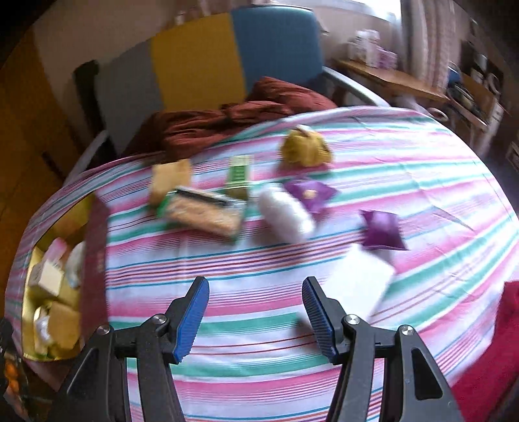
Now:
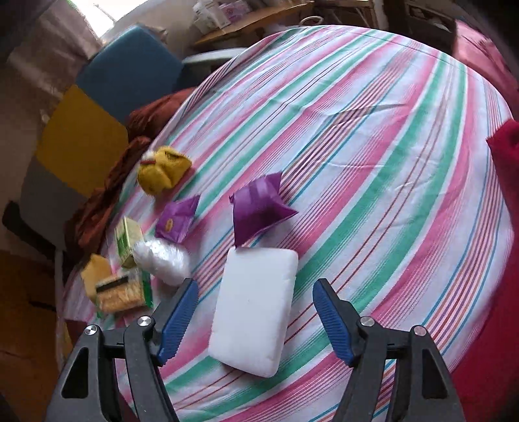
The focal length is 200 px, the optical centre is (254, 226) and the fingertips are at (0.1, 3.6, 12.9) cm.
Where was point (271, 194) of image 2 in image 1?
[399, 228]
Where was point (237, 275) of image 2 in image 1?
[357, 263]
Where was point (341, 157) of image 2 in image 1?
[430, 236]
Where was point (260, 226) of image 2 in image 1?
[383, 243]
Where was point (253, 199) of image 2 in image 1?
[390, 224]
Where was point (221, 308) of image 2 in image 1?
[336, 278]
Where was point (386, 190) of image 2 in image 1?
[444, 271]
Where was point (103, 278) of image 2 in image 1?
[186, 185]
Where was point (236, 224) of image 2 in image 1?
[372, 230]
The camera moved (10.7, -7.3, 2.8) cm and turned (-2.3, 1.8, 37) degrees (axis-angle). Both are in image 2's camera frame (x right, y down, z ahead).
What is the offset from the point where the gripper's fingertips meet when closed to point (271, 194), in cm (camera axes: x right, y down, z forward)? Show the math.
In image 1: (399, 228)
Lens distortion: too large to triangulate
Depth by eye ≈ 15.1 cm
Right of the camera = (x − centre x) × depth / focal length = (271 − 254) × 15.1 / 200 = 1.3 cm
Down from the camera = (y − centre y) × depth / focal length = (194 − 226) × 15.1 / 200 = -2.4 cm
Offset = (right, down, depth) − fingertips = (1.3, -2.4, 15.1) − (0.1, 3.6, 12.9) = (1.2, -6.0, 2.2) cm
Between the fingers? no
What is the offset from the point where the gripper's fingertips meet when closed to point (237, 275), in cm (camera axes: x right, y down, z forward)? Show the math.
In image 1: (357, 263)
Lens distortion: too large to triangulate
Depth by eye ≈ 15.2 cm
Right of the camera = (x − centre x) × depth / focal length = (237 − 254) × 15.2 / 200 = -1.3 cm
Down from the camera = (y − centre y) × depth / focal length = (275 − 226) × 15.2 / 200 = 3.7 cm
Offset = (right, down, depth) − fingertips = (-1.3, 3.7, 15.2) − (0.1, 3.6, 12.9) = (-1.4, 0.1, 2.3) cm
Between the fingers? no
